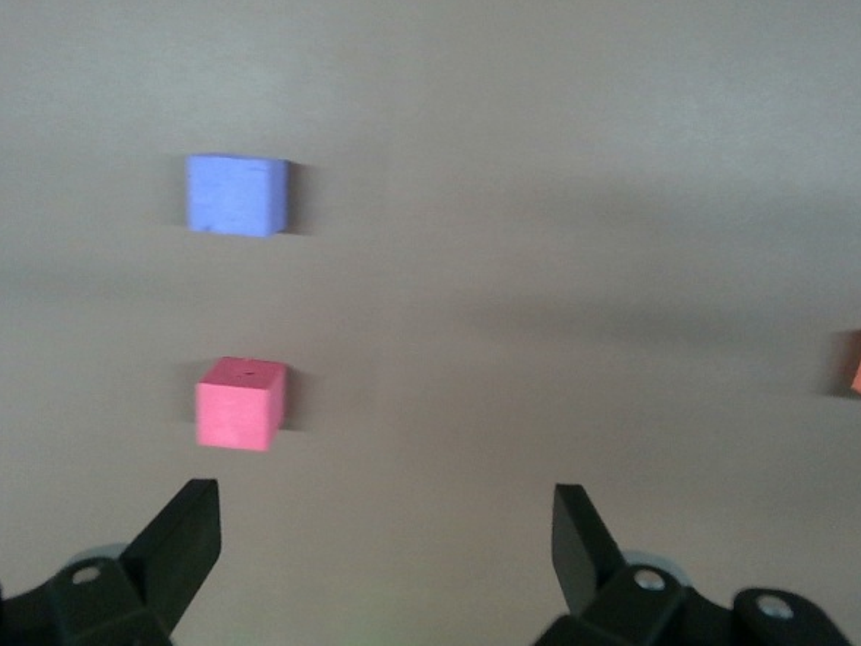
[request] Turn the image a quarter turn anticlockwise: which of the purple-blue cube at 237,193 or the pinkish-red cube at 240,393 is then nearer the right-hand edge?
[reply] the pinkish-red cube
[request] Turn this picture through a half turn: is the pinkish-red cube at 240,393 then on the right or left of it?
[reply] right
